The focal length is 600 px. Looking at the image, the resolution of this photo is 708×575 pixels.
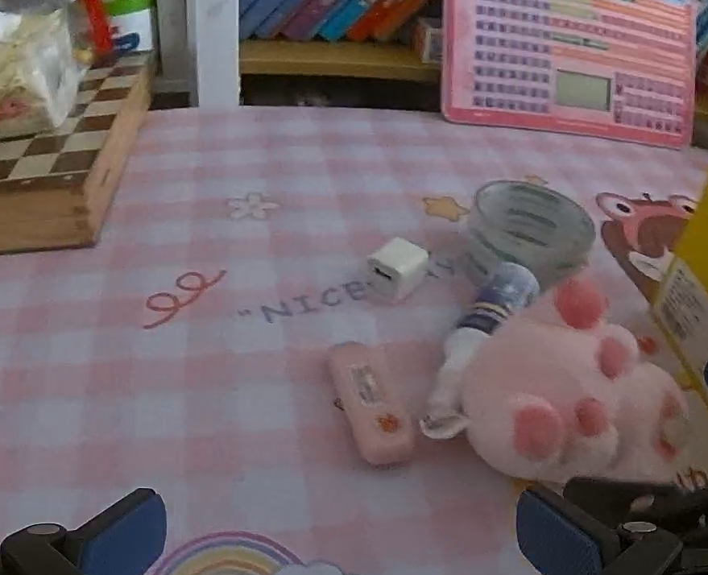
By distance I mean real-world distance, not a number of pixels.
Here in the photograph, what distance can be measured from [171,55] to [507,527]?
56.0cm

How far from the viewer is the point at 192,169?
1.527 feet

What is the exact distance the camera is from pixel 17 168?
0.36 m

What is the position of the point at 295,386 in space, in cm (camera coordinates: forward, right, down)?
(30.1, -3.0, 5.0)

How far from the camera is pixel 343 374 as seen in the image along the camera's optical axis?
0.29 m

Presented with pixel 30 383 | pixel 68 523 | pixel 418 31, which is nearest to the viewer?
pixel 68 523

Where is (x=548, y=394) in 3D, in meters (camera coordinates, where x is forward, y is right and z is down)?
(0.229, 0.078, 0.042)

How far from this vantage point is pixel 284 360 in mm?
314

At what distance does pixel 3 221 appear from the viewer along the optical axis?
0.35 m

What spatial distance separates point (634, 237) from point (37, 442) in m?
0.45

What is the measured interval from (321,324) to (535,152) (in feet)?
1.06

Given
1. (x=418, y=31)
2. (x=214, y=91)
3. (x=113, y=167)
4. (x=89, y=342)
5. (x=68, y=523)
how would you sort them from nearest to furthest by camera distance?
(x=68, y=523), (x=89, y=342), (x=113, y=167), (x=214, y=91), (x=418, y=31)

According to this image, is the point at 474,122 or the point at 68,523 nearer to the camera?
the point at 68,523

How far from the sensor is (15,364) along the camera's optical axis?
0.29 m

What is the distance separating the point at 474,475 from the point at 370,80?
496mm

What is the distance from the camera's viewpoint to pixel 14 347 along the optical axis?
0.988 feet

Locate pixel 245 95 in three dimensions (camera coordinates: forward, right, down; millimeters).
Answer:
(598, -111, -201)

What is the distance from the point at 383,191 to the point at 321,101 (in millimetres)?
209

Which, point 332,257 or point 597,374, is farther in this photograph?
point 332,257

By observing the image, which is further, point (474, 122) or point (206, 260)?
point (474, 122)

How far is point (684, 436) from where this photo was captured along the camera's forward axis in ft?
0.77

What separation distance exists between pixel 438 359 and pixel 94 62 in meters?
0.44

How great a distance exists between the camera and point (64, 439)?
259mm
